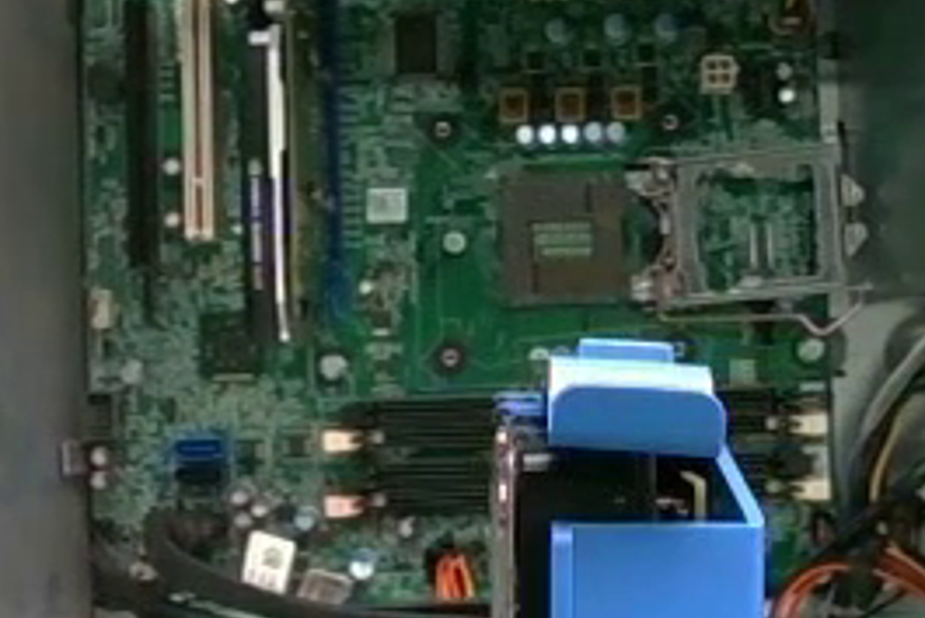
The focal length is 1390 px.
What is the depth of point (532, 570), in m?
0.13
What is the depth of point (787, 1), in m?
0.46
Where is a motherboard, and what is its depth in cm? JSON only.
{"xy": [406, 148], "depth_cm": 45.9}
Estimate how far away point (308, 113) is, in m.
0.41
